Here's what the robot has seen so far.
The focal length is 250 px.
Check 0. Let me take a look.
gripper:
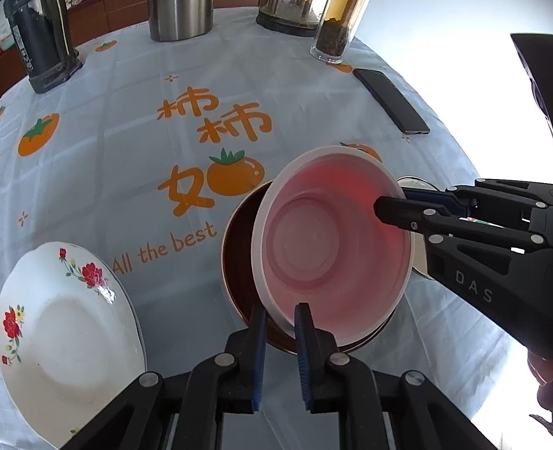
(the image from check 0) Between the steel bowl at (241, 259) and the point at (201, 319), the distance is 0.07 m.
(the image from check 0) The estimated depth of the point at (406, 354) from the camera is 0.19 m.
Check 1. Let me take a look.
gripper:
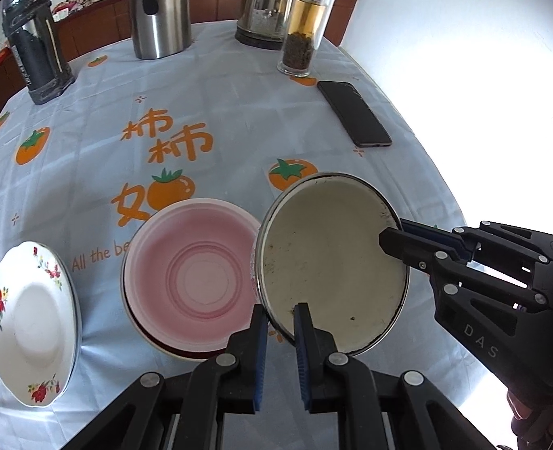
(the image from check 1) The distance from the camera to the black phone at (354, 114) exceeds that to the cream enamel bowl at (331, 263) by 0.20 m.
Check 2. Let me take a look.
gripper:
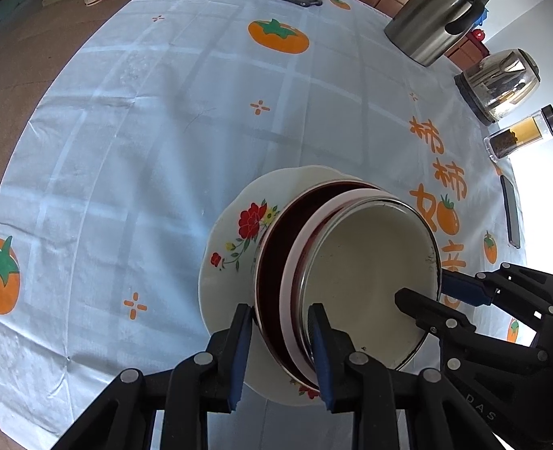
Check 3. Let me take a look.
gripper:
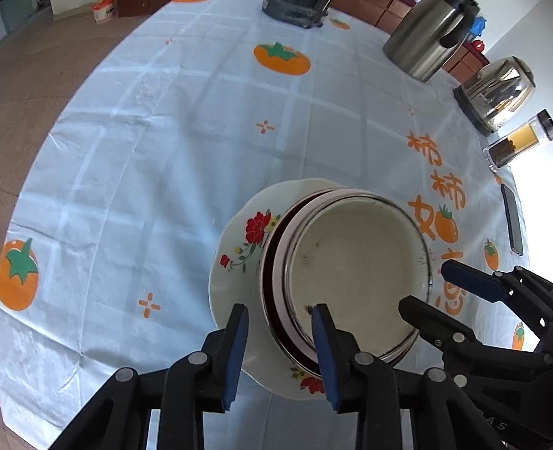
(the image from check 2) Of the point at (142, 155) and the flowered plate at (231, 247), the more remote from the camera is the point at (142, 155).
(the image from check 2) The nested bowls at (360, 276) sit 0.16 m from the camera.
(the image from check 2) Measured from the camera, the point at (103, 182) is 0.18 m away.
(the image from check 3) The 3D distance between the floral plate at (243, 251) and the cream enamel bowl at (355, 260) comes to 0.08 m.
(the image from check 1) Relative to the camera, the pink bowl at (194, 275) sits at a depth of 0.22 m.
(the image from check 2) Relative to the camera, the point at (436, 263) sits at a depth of 0.14 m.
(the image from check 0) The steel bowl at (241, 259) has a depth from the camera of 0.15 m.
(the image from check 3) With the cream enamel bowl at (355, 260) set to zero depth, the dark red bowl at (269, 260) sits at -0.04 m.
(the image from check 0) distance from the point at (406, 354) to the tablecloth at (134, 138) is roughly 0.37 m
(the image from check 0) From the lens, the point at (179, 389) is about 0.06 m away.
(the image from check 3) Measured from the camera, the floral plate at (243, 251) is 0.18 m away.
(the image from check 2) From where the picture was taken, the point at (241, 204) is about 0.16 m away.
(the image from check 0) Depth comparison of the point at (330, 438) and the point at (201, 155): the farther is the point at (201, 155).
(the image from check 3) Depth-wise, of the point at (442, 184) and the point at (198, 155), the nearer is the point at (198, 155).
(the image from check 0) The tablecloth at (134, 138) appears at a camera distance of 0.24 m.
